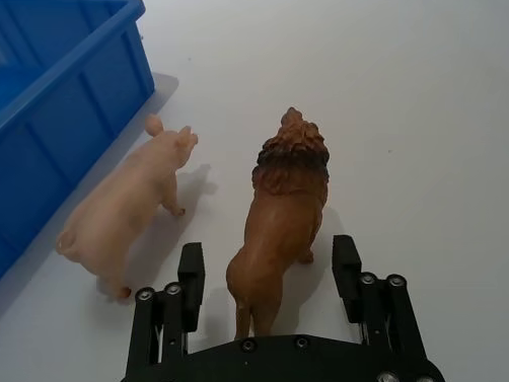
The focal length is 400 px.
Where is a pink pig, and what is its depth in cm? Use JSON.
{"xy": [126, 212], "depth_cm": 17.9}
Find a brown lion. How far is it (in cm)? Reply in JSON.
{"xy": [285, 201], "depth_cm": 16.8}
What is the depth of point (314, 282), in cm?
19.5
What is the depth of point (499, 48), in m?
0.310
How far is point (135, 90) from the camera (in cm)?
29.0
